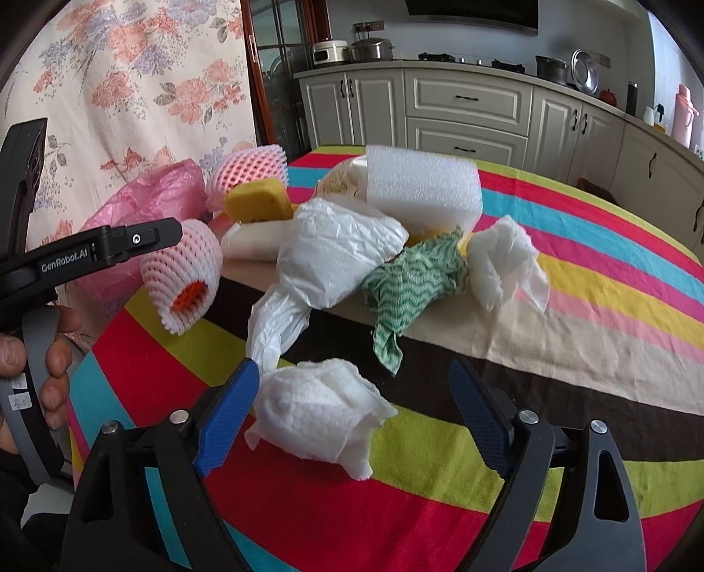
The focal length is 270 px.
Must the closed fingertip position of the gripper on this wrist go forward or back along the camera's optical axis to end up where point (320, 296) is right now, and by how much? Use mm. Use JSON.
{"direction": "forward", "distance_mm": 26}

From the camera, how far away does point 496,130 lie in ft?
3.844

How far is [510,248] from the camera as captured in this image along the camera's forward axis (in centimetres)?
15.7

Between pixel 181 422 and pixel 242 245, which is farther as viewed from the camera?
pixel 242 245

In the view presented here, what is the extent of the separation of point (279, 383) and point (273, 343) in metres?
0.034

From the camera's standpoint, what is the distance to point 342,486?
0.112m

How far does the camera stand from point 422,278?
15.9 cm

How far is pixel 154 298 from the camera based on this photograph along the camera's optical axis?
169 millimetres

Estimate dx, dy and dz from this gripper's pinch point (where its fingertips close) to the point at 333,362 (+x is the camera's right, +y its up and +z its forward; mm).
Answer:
(-11, 2, 0)

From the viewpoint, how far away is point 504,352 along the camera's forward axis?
5.94 inches

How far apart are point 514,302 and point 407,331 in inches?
3.39

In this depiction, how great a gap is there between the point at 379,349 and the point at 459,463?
8.0 centimetres

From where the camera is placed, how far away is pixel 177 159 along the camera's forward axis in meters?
0.435

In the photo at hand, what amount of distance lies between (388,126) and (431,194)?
164.1cm

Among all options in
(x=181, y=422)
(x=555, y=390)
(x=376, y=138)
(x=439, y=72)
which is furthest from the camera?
(x=376, y=138)

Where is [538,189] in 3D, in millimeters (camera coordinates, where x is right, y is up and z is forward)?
(259, 142, 296)

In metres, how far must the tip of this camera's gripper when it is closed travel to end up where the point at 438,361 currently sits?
0.056

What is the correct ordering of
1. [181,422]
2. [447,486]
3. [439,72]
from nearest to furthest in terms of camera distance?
[181,422], [447,486], [439,72]

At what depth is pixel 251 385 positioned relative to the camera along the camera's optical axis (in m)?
0.105

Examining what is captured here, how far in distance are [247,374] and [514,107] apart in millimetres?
1645

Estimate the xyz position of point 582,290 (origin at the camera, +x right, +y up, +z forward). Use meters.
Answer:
(0.199, 0.001, 0.173)

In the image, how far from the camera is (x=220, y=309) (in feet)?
0.677

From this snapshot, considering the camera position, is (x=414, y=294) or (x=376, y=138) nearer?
(x=414, y=294)

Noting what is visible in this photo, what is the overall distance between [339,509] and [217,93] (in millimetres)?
719

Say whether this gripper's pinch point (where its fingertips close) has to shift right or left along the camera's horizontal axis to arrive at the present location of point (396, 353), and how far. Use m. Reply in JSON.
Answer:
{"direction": "right", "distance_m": 0.025}

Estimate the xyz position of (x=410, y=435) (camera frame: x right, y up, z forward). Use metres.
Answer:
(0.030, -0.076, 0.127)

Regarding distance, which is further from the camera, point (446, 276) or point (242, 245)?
point (242, 245)
